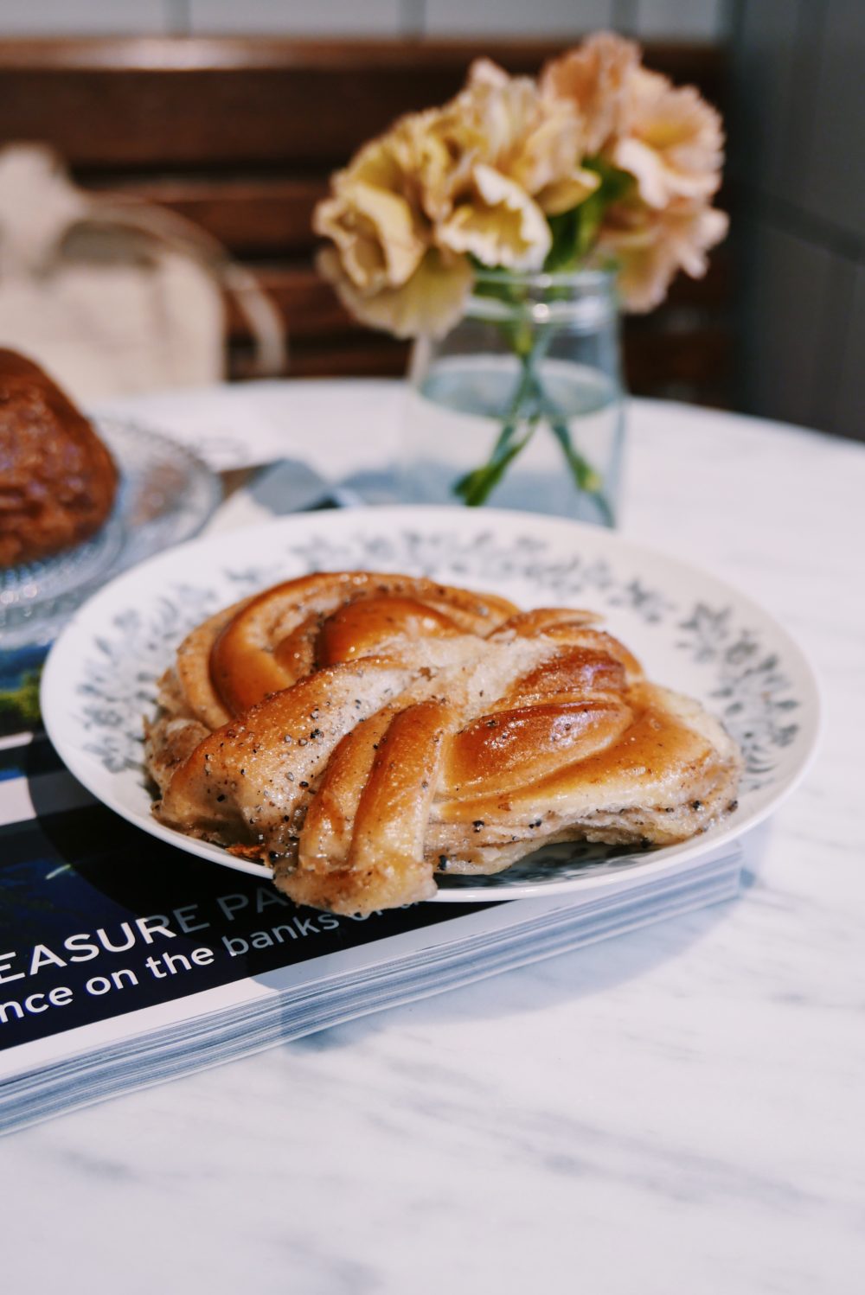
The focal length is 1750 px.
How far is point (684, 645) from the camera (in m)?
0.511
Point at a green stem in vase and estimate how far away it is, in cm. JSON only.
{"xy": [504, 442], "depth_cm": 58.1}
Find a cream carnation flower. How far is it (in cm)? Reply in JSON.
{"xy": [508, 169], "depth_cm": 53.7}
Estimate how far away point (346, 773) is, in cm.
40.6
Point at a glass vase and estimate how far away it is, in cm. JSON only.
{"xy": [521, 399], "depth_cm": 58.1}
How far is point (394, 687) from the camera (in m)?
0.430
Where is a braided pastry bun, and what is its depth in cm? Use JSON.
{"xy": [421, 737], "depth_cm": 40.9}
